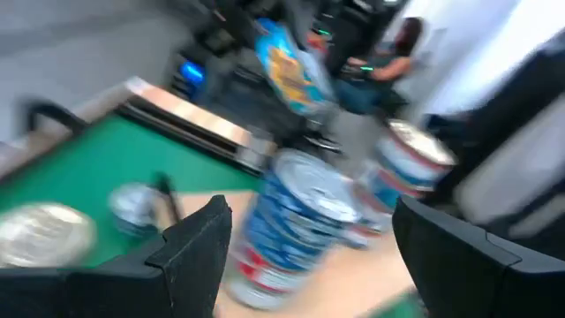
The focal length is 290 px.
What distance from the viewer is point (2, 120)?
4.785 ft

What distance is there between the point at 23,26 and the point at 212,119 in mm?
2432

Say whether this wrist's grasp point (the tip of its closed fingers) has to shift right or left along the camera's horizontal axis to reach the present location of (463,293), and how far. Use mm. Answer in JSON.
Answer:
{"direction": "right", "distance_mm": 34}

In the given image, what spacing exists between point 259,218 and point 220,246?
140mm

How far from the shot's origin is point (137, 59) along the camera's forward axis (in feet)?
8.436

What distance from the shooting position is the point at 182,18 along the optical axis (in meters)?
3.919

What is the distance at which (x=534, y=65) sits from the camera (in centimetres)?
266.9

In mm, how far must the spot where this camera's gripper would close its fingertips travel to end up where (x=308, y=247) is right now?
119

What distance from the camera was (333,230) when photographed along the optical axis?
215 millimetres

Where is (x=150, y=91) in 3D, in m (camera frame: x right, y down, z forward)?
(-0.346, -0.181, 0.731)

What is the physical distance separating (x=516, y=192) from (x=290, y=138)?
2550mm

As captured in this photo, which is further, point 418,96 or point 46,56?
point 418,96

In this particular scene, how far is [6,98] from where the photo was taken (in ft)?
5.178

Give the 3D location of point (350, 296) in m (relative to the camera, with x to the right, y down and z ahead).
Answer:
(0.076, 0.157, 0.331)

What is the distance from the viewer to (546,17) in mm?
3023

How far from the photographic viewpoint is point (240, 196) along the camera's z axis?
1.221ft

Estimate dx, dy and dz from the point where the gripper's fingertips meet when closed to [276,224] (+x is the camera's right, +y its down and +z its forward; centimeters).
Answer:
(-1.6, 2.9, 10.9)

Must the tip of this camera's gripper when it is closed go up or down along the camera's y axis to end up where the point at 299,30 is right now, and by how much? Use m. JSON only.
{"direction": "up", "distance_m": 0.142}

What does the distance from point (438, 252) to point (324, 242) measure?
5.79 inches

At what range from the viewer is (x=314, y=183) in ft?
0.774

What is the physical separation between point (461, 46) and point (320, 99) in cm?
453.9

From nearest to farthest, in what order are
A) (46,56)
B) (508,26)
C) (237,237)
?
(237,237) < (46,56) < (508,26)

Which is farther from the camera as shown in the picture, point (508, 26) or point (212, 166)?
point (508, 26)

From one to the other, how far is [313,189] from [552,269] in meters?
0.176

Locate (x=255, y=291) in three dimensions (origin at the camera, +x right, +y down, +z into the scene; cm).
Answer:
(-2.6, 11.3, 24.9)

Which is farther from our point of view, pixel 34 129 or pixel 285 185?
pixel 34 129

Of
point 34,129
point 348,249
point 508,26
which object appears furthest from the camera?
point 508,26
